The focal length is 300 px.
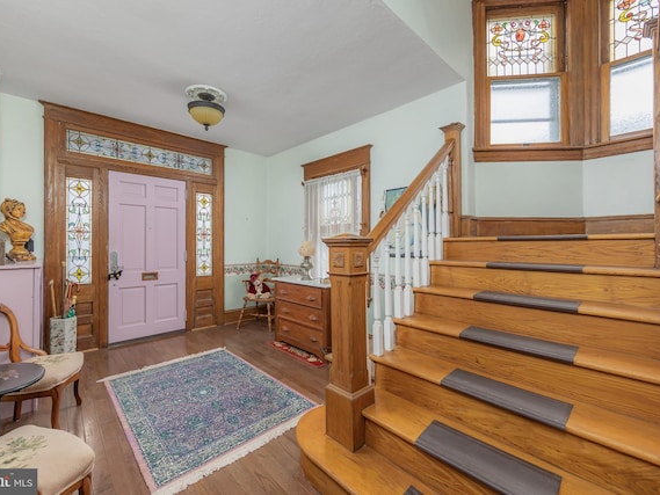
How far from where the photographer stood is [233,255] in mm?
4950

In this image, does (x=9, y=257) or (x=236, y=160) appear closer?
(x=9, y=257)

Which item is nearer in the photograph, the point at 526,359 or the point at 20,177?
the point at 526,359

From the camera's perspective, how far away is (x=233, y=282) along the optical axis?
4927mm

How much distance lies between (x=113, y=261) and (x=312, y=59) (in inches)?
132

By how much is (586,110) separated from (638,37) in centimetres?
62

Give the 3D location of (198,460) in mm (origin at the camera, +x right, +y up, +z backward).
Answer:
(-788, -1278, -1805)

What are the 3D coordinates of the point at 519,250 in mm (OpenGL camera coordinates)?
(1376, -25, -2213)

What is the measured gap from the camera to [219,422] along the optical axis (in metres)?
2.18

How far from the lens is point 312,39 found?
2366mm

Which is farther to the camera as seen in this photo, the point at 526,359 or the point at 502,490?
the point at 526,359

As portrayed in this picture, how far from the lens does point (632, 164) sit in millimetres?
2553

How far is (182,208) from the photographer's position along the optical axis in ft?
14.3

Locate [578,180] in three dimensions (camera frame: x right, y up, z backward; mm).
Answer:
(2318, 630, -2842)

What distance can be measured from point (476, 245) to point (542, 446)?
1487mm

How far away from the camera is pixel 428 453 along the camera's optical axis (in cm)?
132

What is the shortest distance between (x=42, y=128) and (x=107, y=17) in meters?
2.10

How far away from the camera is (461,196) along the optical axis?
2835mm

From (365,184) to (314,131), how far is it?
3.91 ft

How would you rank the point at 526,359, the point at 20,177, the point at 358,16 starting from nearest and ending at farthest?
the point at 526,359, the point at 358,16, the point at 20,177

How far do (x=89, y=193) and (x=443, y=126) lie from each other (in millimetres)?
4117

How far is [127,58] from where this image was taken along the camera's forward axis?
8.35 ft

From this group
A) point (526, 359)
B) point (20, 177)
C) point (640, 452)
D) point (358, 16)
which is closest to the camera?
point (640, 452)
